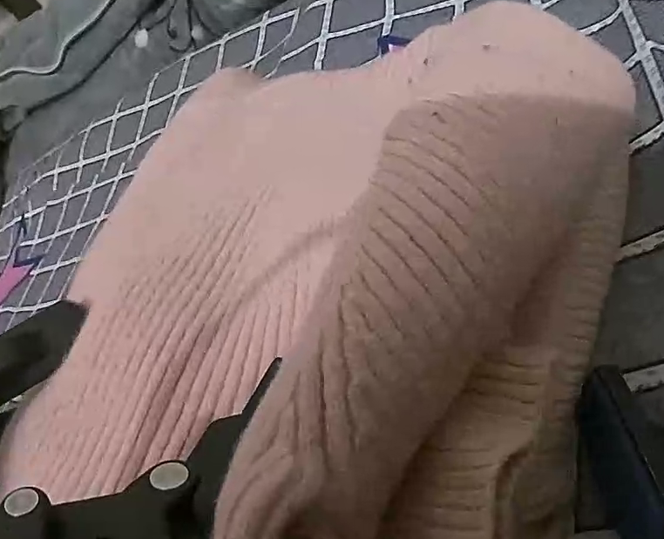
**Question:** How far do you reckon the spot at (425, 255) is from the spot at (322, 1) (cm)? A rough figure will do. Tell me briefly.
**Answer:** Between the spot at (425, 255) and the spot at (322, 1), the distance is 30 centimeters.

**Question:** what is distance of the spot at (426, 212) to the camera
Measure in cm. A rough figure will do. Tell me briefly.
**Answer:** Relative to the camera, the spot at (426, 212) sits at a depth of 9 centimeters.

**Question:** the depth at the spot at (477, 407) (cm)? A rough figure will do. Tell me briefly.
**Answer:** The distance from the camera to the spot at (477, 407) is 9 centimeters.

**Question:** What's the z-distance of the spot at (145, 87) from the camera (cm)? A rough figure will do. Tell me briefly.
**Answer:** In this image, the depth of the spot at (145, 87) is roughly 46 centimeters.

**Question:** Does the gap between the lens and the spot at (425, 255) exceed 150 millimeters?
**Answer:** no

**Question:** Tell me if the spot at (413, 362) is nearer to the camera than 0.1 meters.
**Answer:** yes

